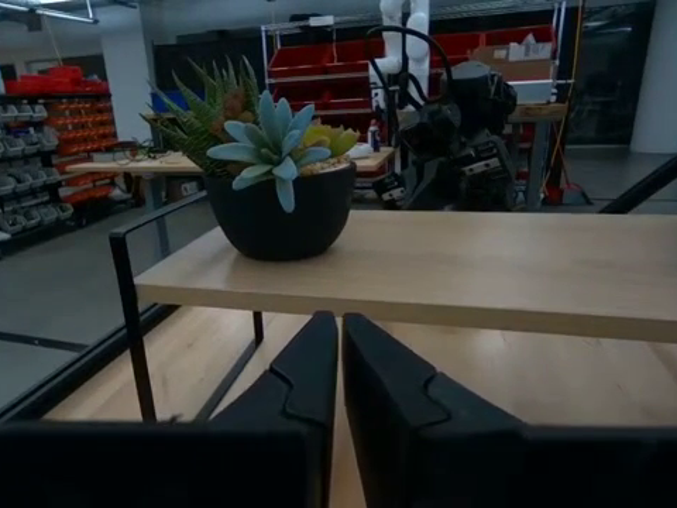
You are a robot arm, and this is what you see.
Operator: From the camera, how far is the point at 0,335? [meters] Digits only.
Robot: 2.26
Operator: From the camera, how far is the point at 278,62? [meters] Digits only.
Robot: 3.64
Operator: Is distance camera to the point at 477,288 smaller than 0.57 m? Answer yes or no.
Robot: Yes
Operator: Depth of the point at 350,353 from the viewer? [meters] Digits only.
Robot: 0.09
